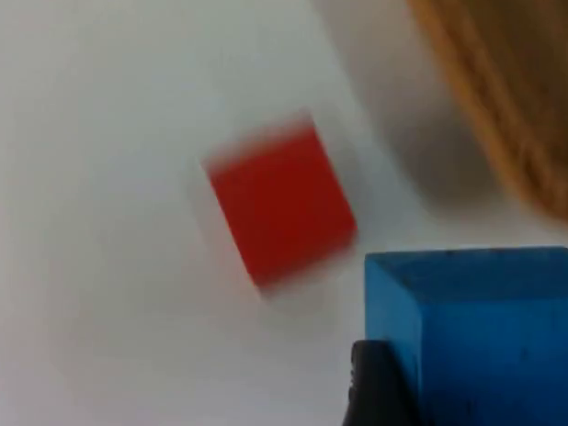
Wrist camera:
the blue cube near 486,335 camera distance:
3.6 inches
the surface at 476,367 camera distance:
3.6 inches
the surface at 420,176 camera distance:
10.6 inches
